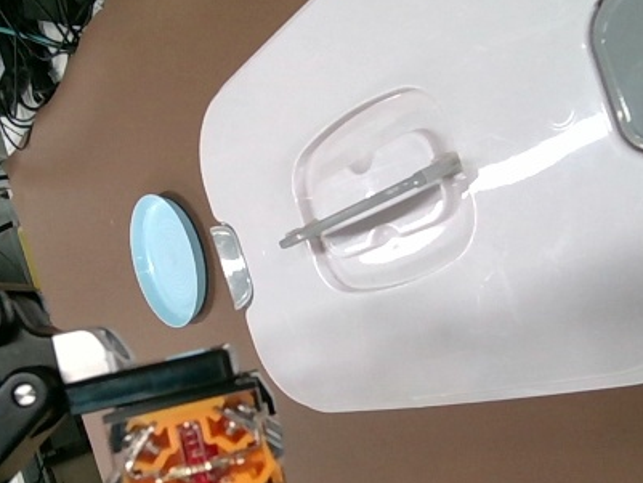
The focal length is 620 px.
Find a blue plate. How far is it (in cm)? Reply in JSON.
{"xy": [167, 251], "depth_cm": 85.2}
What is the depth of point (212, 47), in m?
0.686
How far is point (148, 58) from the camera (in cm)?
79.3
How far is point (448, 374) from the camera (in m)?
0.332
